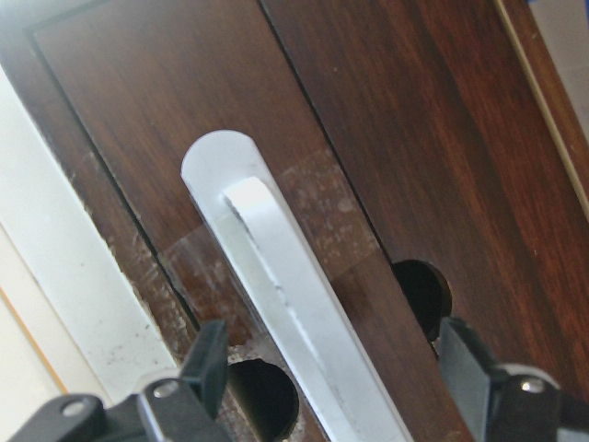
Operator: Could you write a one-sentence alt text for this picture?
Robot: A close-up from a gripper's camera shows a long white handle with a rounded end against dark brown wooden panels.
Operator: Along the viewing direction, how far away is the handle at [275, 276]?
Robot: 5.3 inches.
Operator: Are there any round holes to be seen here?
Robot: Yes, there are dark round holes.
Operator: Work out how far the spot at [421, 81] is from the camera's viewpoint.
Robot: 7.2 inches.
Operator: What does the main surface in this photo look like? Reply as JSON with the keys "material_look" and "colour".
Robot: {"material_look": "wood grain", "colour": "dark reddish brown"}
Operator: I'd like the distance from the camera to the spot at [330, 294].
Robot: 5.6 inches.
